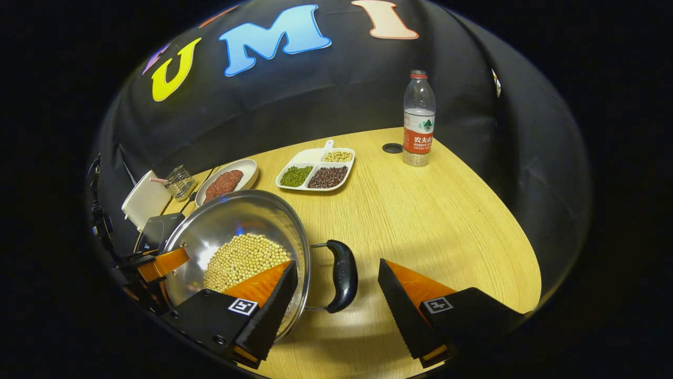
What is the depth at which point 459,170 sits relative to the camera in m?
0.283

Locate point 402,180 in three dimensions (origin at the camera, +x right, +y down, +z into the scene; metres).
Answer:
(0.120, -0.027, 0.297)

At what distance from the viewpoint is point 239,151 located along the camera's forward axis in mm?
551

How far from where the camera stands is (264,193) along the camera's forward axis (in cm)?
21.5

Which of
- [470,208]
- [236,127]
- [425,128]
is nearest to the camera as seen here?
[470,208]

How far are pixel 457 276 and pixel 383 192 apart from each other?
19.4cm

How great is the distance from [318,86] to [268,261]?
53.0 cm

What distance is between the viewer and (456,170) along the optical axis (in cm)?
28.5

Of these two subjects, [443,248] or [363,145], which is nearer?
[443,248]

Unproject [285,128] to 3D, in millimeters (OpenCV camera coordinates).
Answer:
(-177, -251, 513)

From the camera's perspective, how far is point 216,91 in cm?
36.6

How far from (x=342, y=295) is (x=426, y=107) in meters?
0.325

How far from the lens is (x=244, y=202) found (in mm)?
231

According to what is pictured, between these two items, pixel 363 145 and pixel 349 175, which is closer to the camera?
pixel 349 175

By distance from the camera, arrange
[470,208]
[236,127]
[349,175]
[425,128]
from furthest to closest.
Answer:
[236,127] → [349,175] → [425,128] → [470,208]

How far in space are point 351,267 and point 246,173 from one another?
429 mm

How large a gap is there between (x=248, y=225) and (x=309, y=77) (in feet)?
1.612

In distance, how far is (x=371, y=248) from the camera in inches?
8.14

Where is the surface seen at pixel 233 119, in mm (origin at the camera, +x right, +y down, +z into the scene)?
(-373, -298, 461)

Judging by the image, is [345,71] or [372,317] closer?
[372,317]

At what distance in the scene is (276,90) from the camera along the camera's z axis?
416mm

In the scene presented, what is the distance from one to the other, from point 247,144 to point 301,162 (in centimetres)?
31.3

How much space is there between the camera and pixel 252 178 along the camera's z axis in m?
0.362
